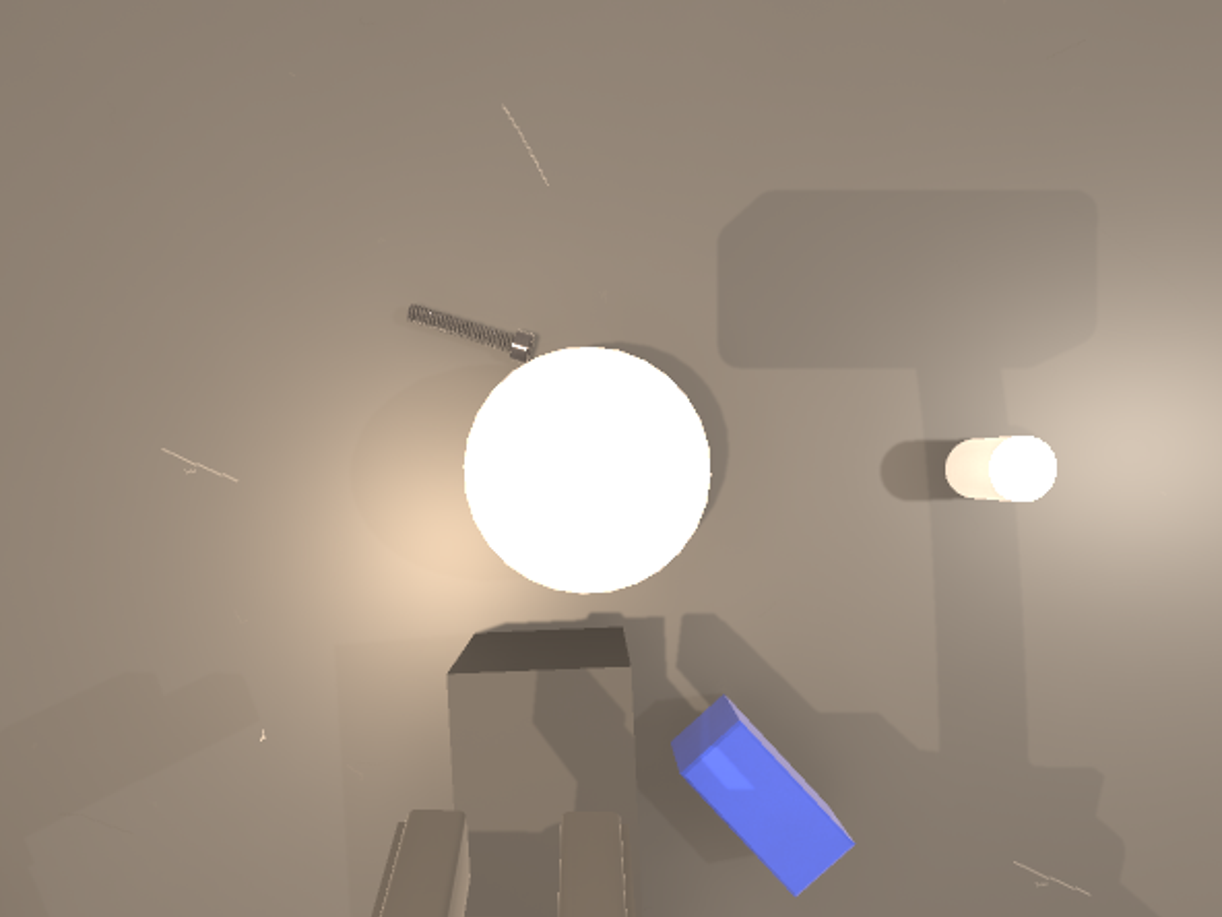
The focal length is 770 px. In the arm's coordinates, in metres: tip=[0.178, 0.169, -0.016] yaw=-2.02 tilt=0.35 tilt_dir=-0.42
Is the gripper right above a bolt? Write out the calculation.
Bolt: at (473, 331)
Spot straight below the gripper: (541, 710)
Offset right in the picture ≈ -0.024 m
Offset up in the picture ≈ 0.104 m
Picture right, in the arm's axes = (cos(yaw), sin(yaw)) = (cos(-2.02), sin(-2.02)) = (-0.434, -0.901)
Picture up, in the arm's axes = (-sin(yaw), cos(yaw)) = (0.901, -0.434)
Move = offset right × picture right + offset up × picture up = -0.024 × (-0.434, -0.901) + 0.104 × (0.901, -0.434) = (0.104, -0.024) m
Target = tip + move = (0.178, 0.169) + (0.104, -0.024) = (0.282, 0.145) m
Distance to move = √(0.104² + (-0.024)²) = 0.107 m
Lined up (within 0.02 m)? 0.107 ≥ 0.02, so no
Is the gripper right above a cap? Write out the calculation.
Cap: at (1002, 467)
Spot straight below the gripper: (541, 710)
Offset right in the picture ≈ 0.127 m
Offset up in the picture ≈ 0.062 m
Picture right, in the arm's axes = (cos(yaw), sin(yaw)) = (cos(-2.02), sin(-2.02)) = (-0.434, -0.901)
Picture up, in the arm's axes = (-sin(yaw), cos(yaw)) = (0.901, -0.434)
Move = offset right × picture right + offset up × picture up = 0.127 × (-0.434, -0.901) + 0.062 × (0.901, -0.434) = (0.001, -0.141) m
Target = tip + move = (0.178, 0.169) + (0.001, -0.141) = (0.179, 0.028) m
Distance to move = √(0.001² + (-0.141)²) = 0.141 m
Lined up (within 0.02 m)? 0.141 ≥ 0.02, so no
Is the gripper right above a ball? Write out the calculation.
Ball: at (587, 469)
Spot straight below the gripper: (541, 710)
Offset right in the picture ≈ 0.011 m
Offset up in the picture ≈ 0.062 m
Picture right, in the arm's axes = (cos(yaw), sin(yaw)) = (cos(-2.02), sin(-2.02)) = (-0.434, -0.901)
Picture up, in the arm's axes = (-sin(yaw), cos(yaw)) = (0.901, -0.434)
Move = offset right × picture right + offset up × picture up = 0.011 × (-0.434, -0.901) + 0.062 × (0.901, -0.434) = (0.051, -0.037) m
Target = tip + move = (0.178, 0.169) + (0.051, -0.037) = (0.229, 0.132) m
Distance to move = √(0.051² + (-0.037)²) = 0.063 m
Lined up (within 0.02 m)? 0.063 ≥ 0.02, so no
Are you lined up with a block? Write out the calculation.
Block: at (760, 796)
Spot straight below the gripper: (541, 710)
Offset right in the picture ≈ 0.060 m
Offset up in the picture ≈ -0.031 m
Picture right, in the arm's axes = (cos(yaw), sin(yaw)) = (cos(-2.02), sin(-2.02)) = (-0.434, -0.901)
Picture up, in the arm's axes = (-sin(yaw), cos(yaw)) = (0.901, -0.434)
Move = offset right × picture right + offset up × picture up = 0.060 × (-0.434, -0.901) + (-0.031) × (0.901, -0.434) = (-0.054, -0.041) m
Target = tip + move = (0.178, 0.169) + (-0.054, -0.041) = (0.124, 0.128) m
Distance to move = √((-0.054)² + (-0.041)²) = 0.068 m
Lined up (within 0.02 m)? 0.068 ≥ 0.02, so no
